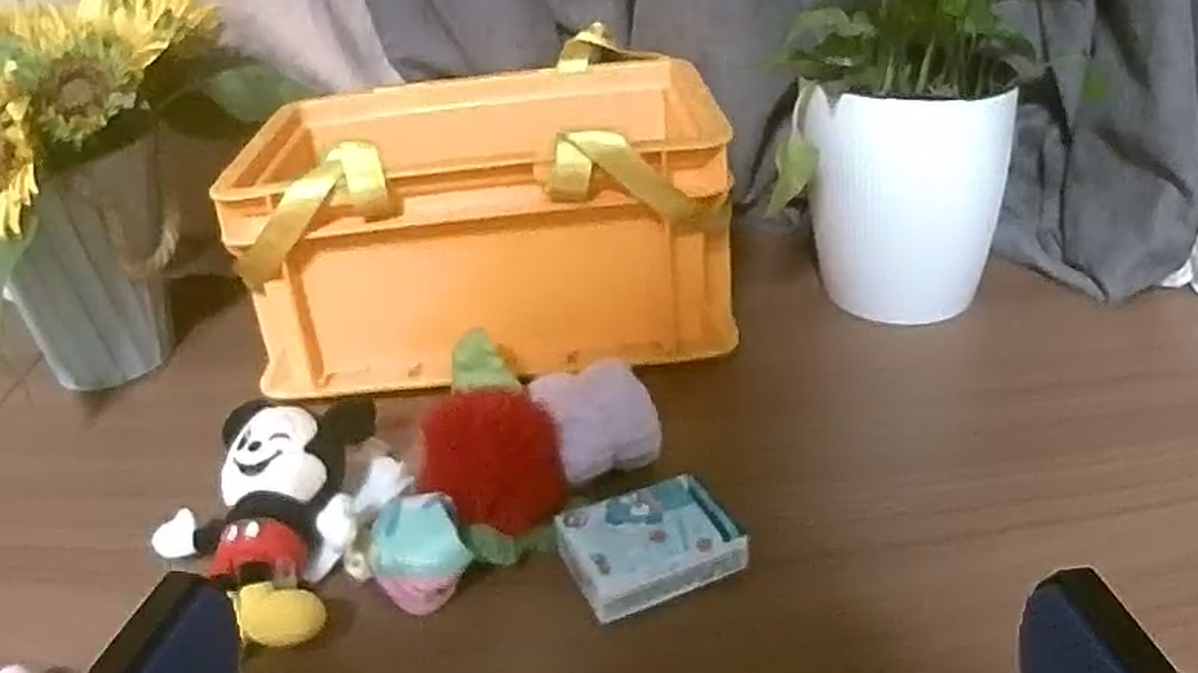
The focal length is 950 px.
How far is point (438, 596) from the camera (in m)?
0.40
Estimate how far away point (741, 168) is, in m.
0.70
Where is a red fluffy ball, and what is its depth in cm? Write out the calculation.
Location: (488, 450)
Edges: (421, 464), (561, 464)
Apparent span = 561 - 421 = 140 px
True span ~ 6.5 cm
Distance = focal length * true span / apparent span = 950 * 6.5 / 140 = 44.1 cm
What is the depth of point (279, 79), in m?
0.64
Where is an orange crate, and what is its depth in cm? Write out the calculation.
Location: (556, 214)
Edges: (231, 254), (729, 200)
Apparent span = sqrt((729 - 231)**2 + (254 - 200)**2) = 501 px
True span ~ 27.6 cm
Distance = focal length * true span / apparent span = 950 * 27.6 / 501 = 52.3 cm
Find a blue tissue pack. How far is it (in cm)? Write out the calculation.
Location: (659, 541)
Edges: (571, 573), (726, 514)
Apparent span = sqrt((726 - 571)**2 + (573 - 514)**2) = 166 px
True span ~ 7.3 cm
Distance = focal length * true span / apparent span = 950 * 7.3 / 166 = 41.8 cm
